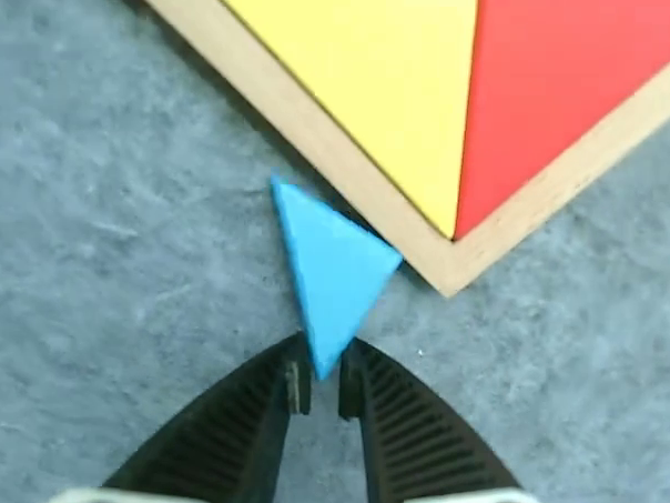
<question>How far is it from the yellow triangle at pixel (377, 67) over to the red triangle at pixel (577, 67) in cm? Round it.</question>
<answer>Somewhere around 4 cm.</answer>
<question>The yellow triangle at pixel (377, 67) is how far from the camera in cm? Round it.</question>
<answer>10 cm or so.</answer>
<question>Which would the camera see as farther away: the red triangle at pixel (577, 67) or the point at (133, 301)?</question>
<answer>Probably the point at (133, 301).</answer>
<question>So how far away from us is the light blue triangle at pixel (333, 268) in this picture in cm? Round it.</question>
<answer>Roughly 11 cm.</answer>
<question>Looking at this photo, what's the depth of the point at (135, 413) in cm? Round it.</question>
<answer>Estimated at 14 cm.</answer>
